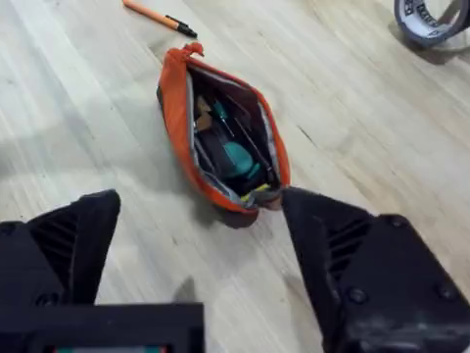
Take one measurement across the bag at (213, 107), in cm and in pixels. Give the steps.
Actual size ≈ 21.0 cm
Edges: (189, 44), (254, 213)
Size in pixels = sqrt((254 - 189)^2 + (213 - 44)^2) = 181 px
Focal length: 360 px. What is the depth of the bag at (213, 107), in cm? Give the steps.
Distance from the camera = focal length * actual size / size in pixels = 360 * 21.0 / 181 = 41.8 cm
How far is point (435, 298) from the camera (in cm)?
10.0
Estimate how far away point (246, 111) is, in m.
0.42
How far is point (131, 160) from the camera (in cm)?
46.4
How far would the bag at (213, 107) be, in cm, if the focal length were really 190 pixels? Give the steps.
Distance from the camera = focal length * actual size / size in pixels = 190 * 21.0 / 181 = 22.0 cm
